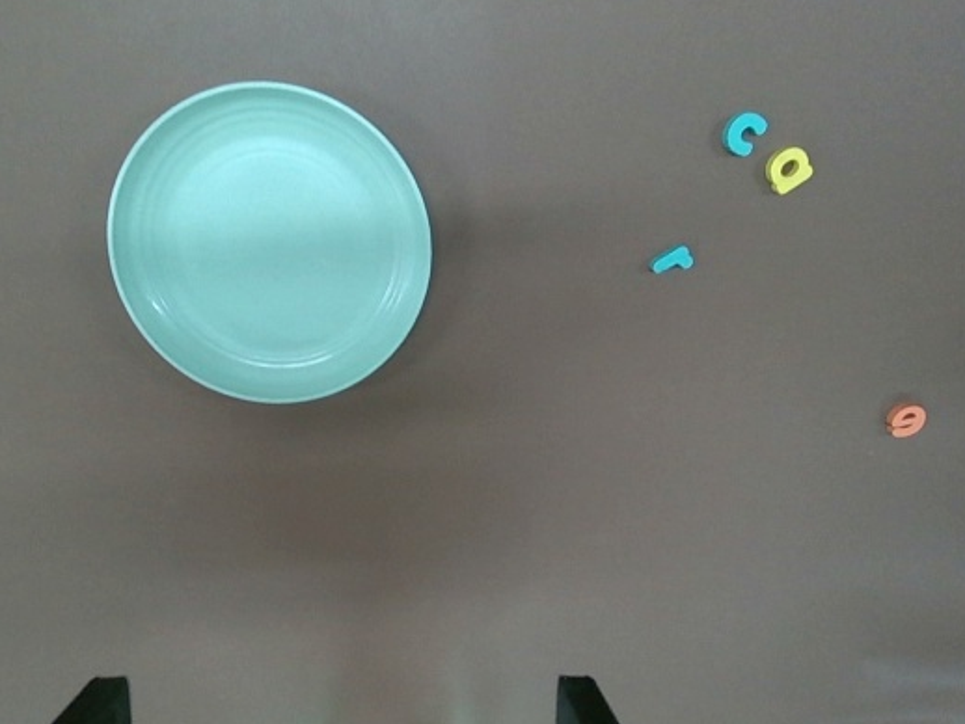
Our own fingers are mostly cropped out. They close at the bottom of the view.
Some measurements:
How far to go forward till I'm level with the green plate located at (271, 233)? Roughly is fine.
31 centimetres
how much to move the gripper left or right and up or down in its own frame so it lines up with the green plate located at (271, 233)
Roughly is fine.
left by 7 centimetres, then up by 15 centimetres
